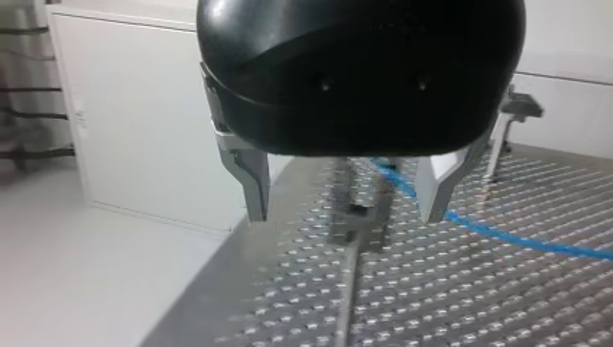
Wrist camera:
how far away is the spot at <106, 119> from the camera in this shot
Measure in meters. 1.478 meters.
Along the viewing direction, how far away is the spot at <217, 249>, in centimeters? 39.3 centimeters.
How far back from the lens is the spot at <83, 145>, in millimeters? 1559 millimeters.
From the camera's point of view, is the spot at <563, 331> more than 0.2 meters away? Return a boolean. True
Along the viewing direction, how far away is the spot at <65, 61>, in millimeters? 1413 millimeters.
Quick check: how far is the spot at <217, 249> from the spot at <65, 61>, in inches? 52.0 inches.
